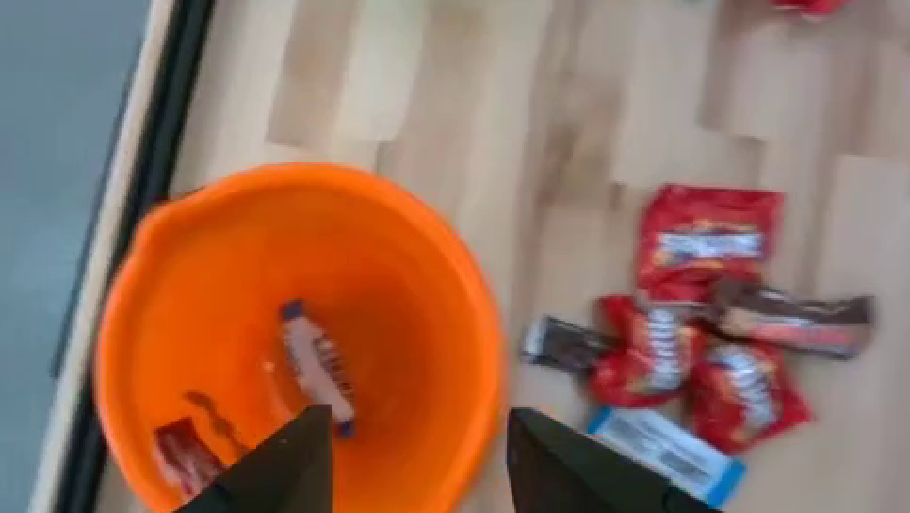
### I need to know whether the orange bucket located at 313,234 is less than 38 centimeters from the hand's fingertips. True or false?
True

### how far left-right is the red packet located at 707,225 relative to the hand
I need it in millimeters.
Right by 193 millimeters

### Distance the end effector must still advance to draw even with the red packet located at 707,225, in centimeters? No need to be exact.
27 centimeters

